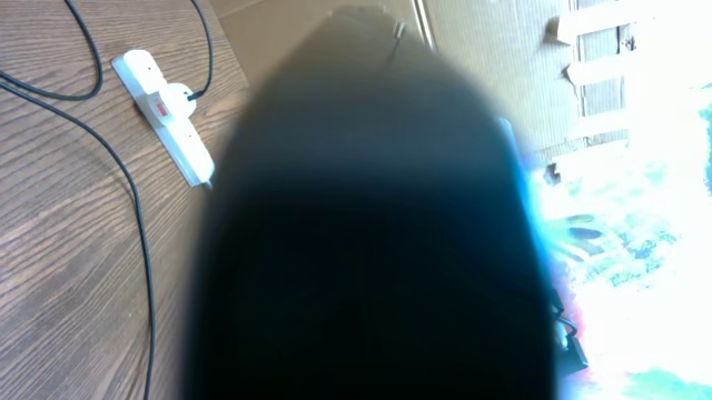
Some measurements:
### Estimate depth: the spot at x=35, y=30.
39.1 cm.

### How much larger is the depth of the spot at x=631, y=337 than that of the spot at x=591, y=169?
29.5 cm.

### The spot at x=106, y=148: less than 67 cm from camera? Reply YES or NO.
YES.

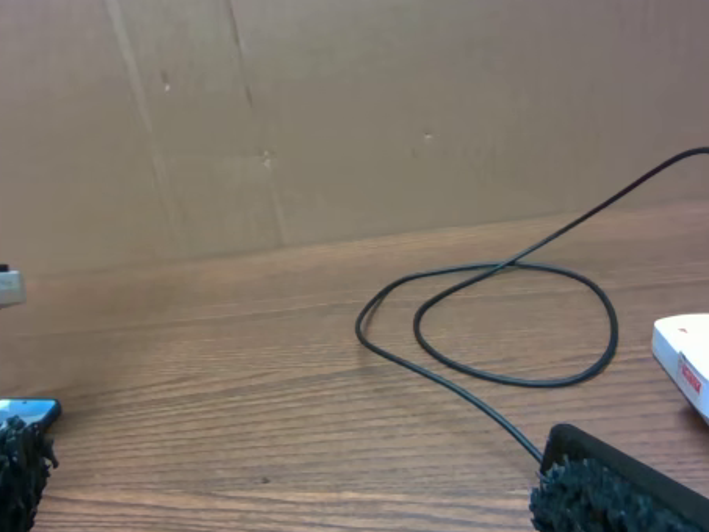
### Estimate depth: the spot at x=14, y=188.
65.3 cm.

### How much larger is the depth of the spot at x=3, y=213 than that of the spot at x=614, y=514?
59.1 cm.

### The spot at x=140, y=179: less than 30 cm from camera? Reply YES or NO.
NO.

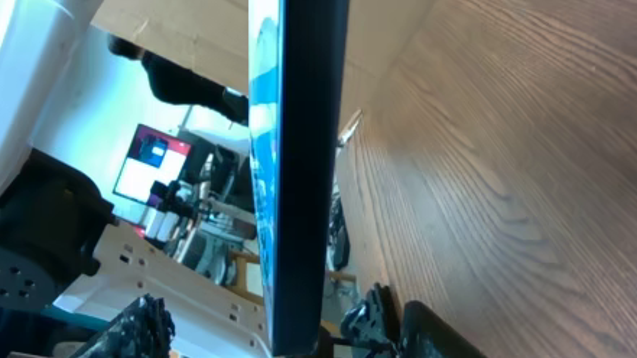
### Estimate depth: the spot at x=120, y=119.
330.1 cm.

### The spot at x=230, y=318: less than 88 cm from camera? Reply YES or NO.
YES.

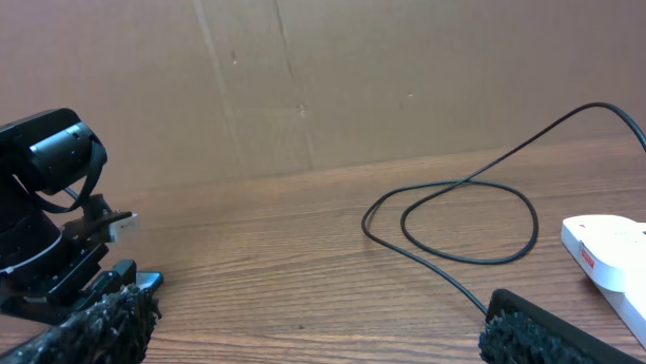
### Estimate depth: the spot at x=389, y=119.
60.1 cm.

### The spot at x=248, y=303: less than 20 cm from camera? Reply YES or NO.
NO.

